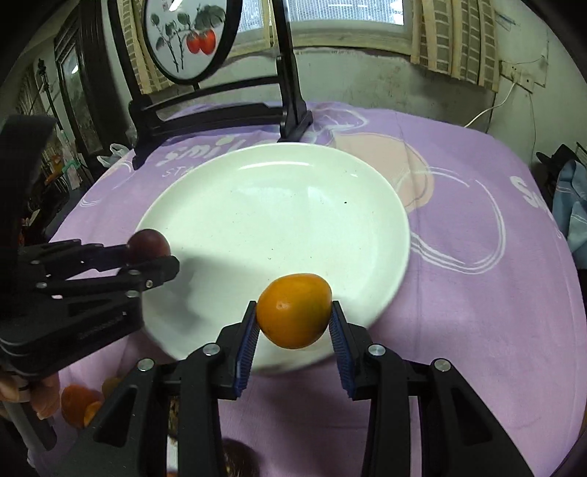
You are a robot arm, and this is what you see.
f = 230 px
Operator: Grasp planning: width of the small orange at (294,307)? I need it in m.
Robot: 0.036
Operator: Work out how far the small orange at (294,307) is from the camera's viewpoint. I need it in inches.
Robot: 3.9
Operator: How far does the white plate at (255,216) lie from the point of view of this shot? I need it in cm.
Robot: 22.4
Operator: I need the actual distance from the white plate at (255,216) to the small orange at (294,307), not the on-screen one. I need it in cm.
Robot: 14.4
